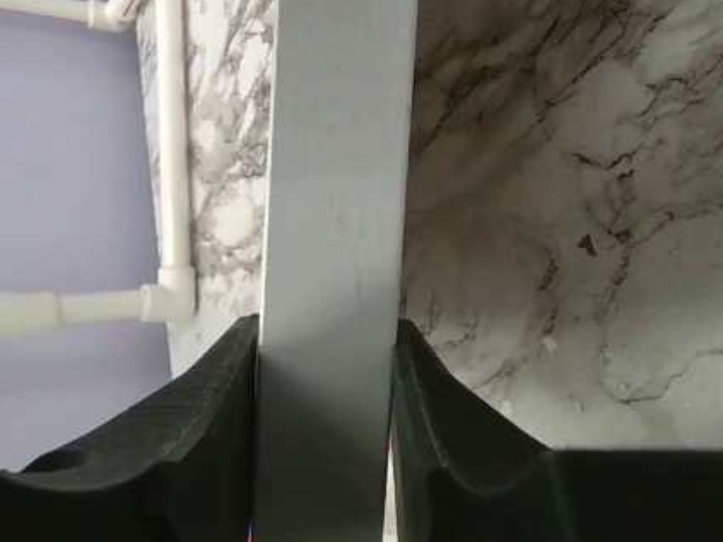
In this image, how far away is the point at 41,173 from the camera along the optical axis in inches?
28.58

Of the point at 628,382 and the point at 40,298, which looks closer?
the point at 628,382

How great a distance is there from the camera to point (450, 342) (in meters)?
0.338

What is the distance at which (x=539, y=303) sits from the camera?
29.0 centimetres

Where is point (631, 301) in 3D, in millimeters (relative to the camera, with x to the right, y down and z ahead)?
(102, 11, 253)

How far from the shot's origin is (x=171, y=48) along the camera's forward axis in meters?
0.631

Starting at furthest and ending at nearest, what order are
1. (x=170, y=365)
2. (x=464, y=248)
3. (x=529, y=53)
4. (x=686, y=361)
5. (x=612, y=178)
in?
(x=170, y=365)
(x=464, y=248)
(x=529, y=53)
(x=612, y=178)
(x=686, y=361)

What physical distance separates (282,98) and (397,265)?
0.119ft

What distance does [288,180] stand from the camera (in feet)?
0.389

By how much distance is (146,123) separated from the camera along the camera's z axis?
31.97 inches

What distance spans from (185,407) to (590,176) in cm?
21.7

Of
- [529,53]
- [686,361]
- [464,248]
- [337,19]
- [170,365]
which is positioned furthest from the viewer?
[170,365]

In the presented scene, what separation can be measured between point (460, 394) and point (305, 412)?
0.121 ft

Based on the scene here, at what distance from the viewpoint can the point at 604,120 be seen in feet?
0.856

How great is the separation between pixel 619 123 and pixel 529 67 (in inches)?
2.16

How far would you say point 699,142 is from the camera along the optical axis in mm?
229

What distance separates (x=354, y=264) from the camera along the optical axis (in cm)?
12.2

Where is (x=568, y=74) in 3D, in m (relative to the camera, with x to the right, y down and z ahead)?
(0.086, -0.082, 0.274)

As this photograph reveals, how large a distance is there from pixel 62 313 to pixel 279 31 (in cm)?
49.9

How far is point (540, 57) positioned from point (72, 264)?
584 millimetres

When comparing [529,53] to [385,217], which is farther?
[529,53]

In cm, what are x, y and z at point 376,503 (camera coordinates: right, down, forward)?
(0.3, 4.4, 12.8)
